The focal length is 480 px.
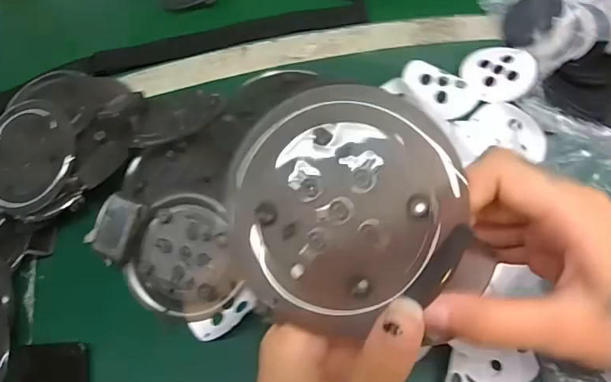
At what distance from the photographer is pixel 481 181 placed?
16.1 centimetres

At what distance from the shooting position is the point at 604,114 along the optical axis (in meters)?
0.332

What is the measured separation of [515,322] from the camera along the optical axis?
15.5cm

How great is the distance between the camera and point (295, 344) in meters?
0.172

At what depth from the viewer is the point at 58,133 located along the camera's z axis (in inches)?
13.34

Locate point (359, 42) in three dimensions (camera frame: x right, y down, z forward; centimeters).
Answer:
(4.4, -13.2, 41.2)

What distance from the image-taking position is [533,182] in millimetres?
152

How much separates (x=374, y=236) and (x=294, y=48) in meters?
0.290

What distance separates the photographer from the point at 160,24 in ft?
2.551

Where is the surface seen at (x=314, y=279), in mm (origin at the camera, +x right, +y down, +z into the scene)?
(3, 32, 173)

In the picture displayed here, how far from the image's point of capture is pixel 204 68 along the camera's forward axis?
42.5 centimetres

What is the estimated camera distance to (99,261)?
344mm

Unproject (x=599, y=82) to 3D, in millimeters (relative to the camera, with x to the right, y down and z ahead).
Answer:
(235, -98, 337)
